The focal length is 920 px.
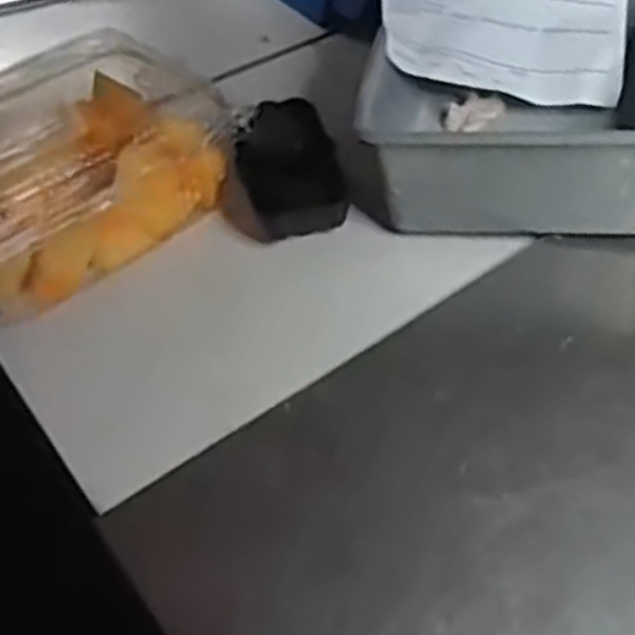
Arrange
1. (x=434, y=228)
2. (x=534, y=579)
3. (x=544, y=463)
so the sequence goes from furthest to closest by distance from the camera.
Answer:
(x=434, y=228), (x=544, y=463), (x=534, y=579)

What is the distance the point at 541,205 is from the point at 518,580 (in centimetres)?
19.5

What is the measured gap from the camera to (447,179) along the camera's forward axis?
17.76 inches

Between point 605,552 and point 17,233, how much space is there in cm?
29.0

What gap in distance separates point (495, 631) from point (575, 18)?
371 mm

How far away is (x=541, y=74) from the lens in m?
0.536

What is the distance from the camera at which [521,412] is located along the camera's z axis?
38.5 centimetres

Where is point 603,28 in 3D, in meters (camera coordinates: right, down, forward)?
(0.170, -0.172, 0.529)

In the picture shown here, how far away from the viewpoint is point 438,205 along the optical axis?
462 millimetres

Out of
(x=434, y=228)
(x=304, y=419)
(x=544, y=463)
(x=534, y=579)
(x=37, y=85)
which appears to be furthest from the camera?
(x=37, y=85)

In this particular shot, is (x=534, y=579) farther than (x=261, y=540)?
No

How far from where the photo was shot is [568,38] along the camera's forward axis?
0.535 metres

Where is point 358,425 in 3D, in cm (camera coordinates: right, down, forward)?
(1.8, 4.7, 39.7)

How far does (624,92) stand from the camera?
52.1cm

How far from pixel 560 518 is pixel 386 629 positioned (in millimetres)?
78

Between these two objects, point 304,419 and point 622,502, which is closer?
point 622,502

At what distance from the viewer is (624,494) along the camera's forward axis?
35.1 centimetres

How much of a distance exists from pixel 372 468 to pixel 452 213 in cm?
14.9

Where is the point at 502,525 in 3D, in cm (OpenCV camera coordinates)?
(7.1, 8.0, 34.9)

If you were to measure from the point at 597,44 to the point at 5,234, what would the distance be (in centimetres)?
34.4

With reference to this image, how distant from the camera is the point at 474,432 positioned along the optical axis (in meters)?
0.382

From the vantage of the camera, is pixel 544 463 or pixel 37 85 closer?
pixel 544 463

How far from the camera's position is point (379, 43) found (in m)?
0.510
